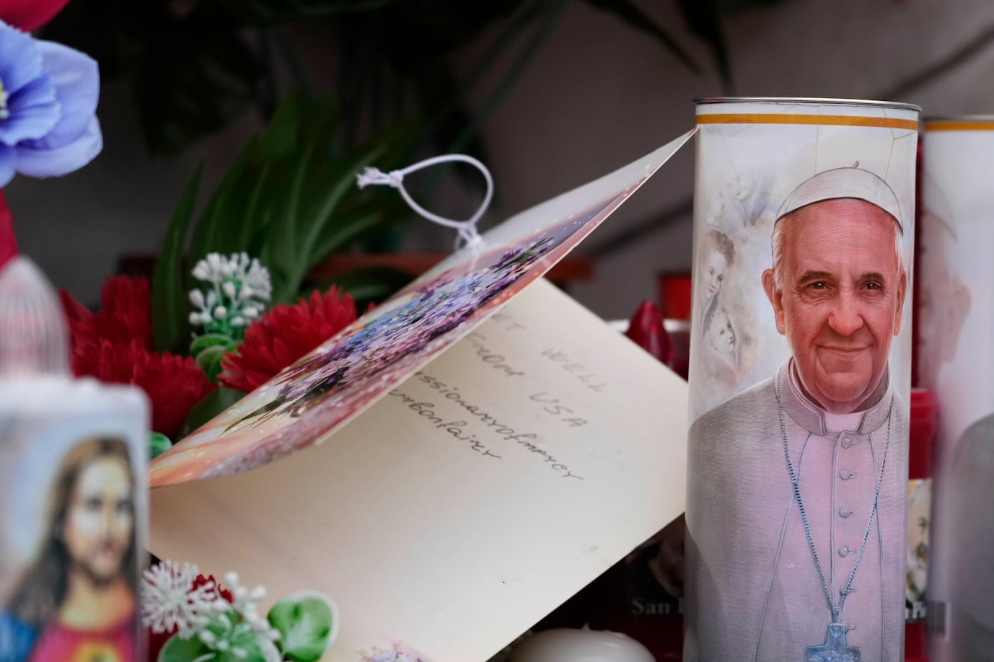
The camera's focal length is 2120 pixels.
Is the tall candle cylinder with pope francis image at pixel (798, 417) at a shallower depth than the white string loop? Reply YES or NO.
YES

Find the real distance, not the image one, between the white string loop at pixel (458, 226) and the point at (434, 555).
about 140 mm

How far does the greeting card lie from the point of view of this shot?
about 584 mm

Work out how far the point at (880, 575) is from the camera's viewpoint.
about 548 mm

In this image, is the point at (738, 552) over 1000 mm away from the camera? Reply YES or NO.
NO

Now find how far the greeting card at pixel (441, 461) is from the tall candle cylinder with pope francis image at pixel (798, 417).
about 103 mm

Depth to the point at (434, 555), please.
about 561 mm

